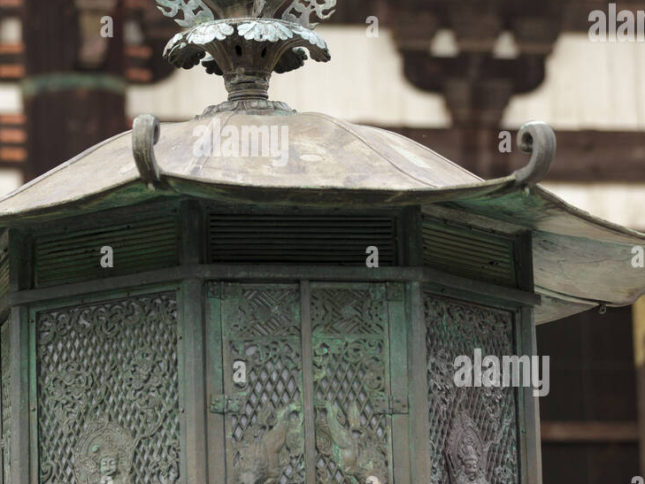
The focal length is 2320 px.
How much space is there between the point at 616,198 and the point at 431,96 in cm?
116

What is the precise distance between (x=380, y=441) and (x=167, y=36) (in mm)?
6700

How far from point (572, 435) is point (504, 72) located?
2.03 meters

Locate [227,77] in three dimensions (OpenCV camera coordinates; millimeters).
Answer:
(-262, -456, 6411)

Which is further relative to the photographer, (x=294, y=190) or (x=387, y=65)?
(x=387, y=65)

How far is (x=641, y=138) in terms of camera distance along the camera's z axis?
12904 millimetres

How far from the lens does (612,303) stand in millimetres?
6983

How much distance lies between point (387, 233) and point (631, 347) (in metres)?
6.86

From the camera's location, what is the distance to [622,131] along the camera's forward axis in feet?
42.2

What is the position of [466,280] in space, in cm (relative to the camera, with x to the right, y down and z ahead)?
(38, 10, 616)

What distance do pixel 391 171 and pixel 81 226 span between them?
0.83m

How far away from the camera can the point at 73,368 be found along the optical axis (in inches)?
239

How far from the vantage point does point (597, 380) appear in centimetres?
1267

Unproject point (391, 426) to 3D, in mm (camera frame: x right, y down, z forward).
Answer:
(173, 465, 5851)

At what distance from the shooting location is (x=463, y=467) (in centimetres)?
602

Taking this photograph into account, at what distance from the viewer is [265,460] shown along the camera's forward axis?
575 centimetres

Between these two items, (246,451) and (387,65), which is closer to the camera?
(246,451)

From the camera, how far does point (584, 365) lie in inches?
498

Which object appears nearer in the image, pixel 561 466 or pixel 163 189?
pixel 163 189

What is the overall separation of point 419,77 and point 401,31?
0.89 feet

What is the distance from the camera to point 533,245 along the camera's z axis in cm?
657
